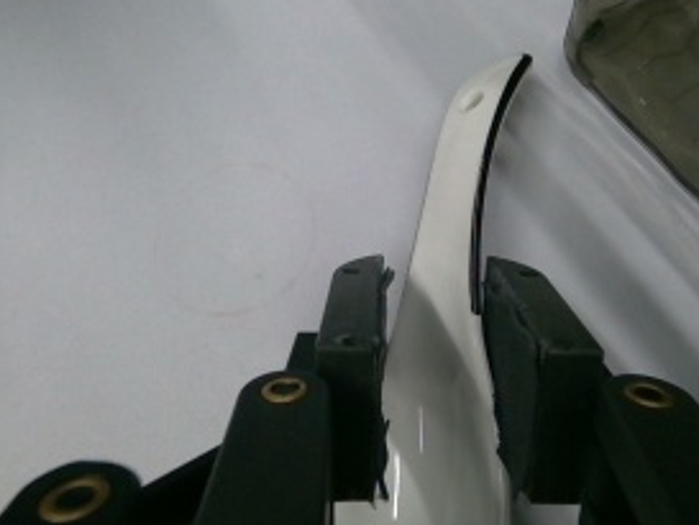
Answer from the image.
depth from camera for pixel <352, 185>
1. 26.9 cm
2. 18.9 cm
3. 38.4 cm
4. 13.2 cm
4.
Tell me the distance from the viewpoint to pixel <267, 421>.
1. 10.4 cm
2. 6.1 cm
2.
Which is farther out, pixel <659, 137> or pixel <72, 221>?
1. pixel <659, 137>
2. pixel <72, 221>
2.
Estimate the camera's range to pixel <103, 308>.
1. 13.0 cm
2. 6.5 cm
3. 3.3 cm
1.
Can you estimate how far pixel <659, 137> is from pixel <290, 334>?
1. 3.0 cm
2. 9.1 cm
3. 5.2 cm
2.
What distance separates pixel <290, 334> from the camera?
1. 7.0 cm
2. 12.1 cm
3. 4.1 cm
4. 2.4 cm
2.
I'd like to know the distance between pixel <352, 185> and pixel <103, 308>.
1. 6.4 cm
2. 3.6 cm
1.
For this image, is pixel <180, 421> less than 19 cm away from the camera?
1. Yes
2. No
1.
